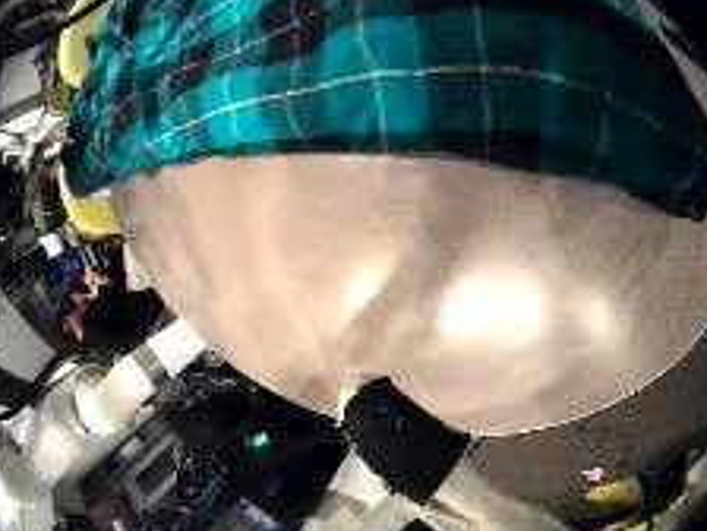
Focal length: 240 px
Does the spot at pixel <481, 333> fall at a range of less than 30 centimetres from the camera? Reply YES or NO.
YES

What depth does the camera see the spot at pixel <500, 232> at?
Maybe 10.6 centimetres.

How do the spot at pixel <462, 172> and the spot at pixel <153, 134> compare, which is closer to the camera?
That would be the spot at pixel <462, 172>.

Distance from camera: which is greater, the spot at pixel <213, 308> or the spot at pixel <396, 282>?
The spot at pixel <213, 308> is deeper.

What's the length of the vector from the spot at pixel <481, 333> to the spot at pixel <396, 282>?
Roughly 6.0 centimetres.

Estimate how far the spot at pixel <153, 134> lies from the spot at pixel <213, 308> in the physical scene.
It's about 20.7 centimetres.

How far apart are the spot at pixel <500, 232> and the spot at pixel <137, 251> in real space, point to point?
~51.6 centimetres

